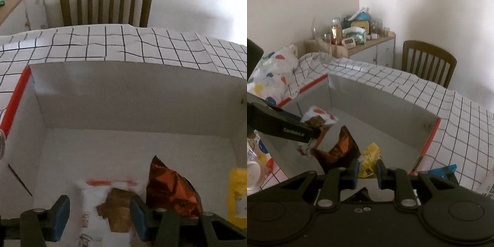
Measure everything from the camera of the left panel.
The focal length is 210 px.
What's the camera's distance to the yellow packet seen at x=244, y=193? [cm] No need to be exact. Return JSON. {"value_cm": 15}
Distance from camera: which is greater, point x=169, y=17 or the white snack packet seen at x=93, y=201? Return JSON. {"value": "point x=169, y=17"}
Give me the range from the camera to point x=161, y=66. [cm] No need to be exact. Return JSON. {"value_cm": 21}
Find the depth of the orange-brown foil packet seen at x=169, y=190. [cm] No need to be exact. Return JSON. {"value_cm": 18}
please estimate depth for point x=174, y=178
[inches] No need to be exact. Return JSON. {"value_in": 7}
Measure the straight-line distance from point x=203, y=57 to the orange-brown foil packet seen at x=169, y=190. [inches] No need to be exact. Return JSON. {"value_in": 14}
